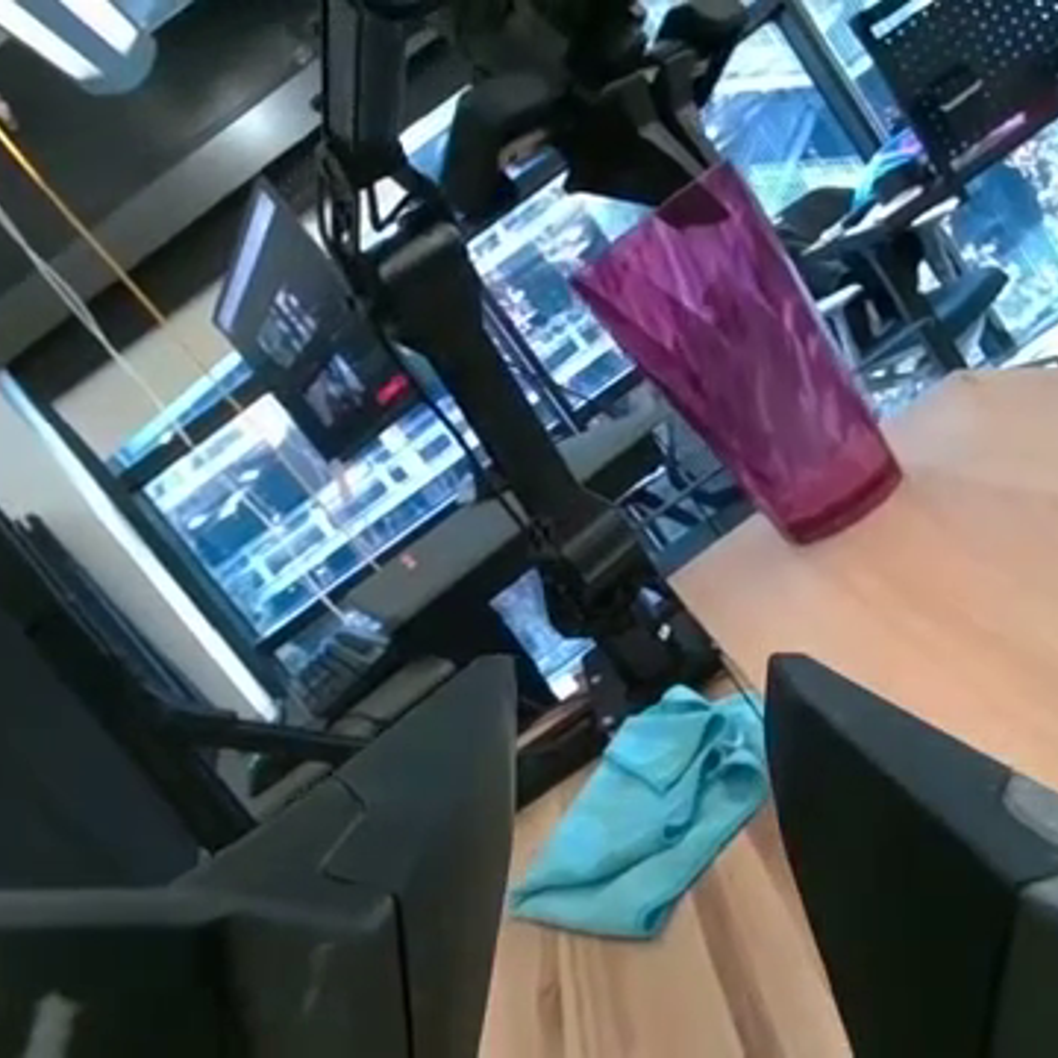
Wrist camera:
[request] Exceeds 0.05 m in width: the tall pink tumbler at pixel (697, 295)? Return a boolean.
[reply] True
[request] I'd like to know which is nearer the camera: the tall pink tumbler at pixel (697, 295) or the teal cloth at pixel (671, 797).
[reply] tall pink tumbler
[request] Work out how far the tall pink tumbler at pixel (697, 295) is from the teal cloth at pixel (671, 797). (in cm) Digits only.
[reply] 33.8
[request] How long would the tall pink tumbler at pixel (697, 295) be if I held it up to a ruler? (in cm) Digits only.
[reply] 16.1
